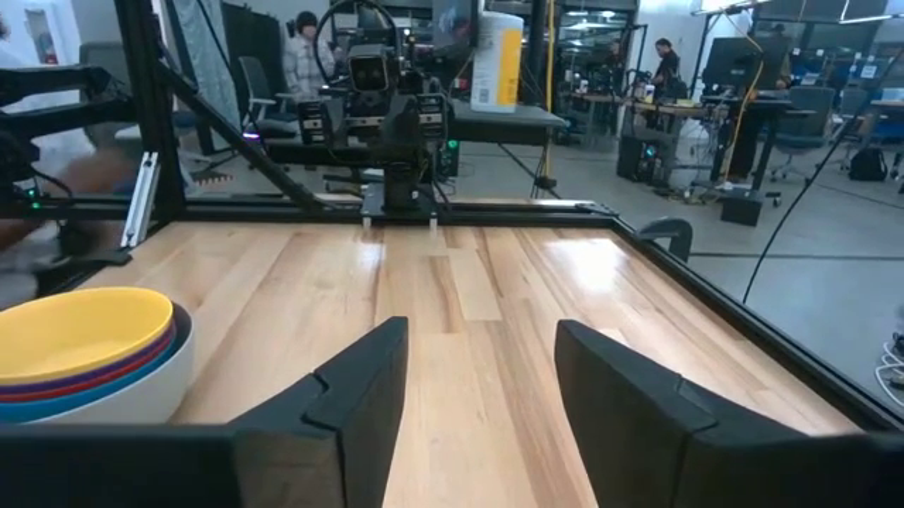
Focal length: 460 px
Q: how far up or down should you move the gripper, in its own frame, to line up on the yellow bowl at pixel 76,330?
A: down by 4.8 inches
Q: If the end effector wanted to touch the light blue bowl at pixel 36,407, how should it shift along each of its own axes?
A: left by 9.9 inches / down by 4.7 inches / forward by 4.7 inches
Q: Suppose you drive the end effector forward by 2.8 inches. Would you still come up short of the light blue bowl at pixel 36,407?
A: yes
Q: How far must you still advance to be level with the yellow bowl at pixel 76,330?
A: approx. 8.3 inches
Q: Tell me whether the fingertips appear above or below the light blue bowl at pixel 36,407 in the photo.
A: above
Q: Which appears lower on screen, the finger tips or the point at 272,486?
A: the point at 272,486
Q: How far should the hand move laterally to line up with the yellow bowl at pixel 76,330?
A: left by 11.8 inches
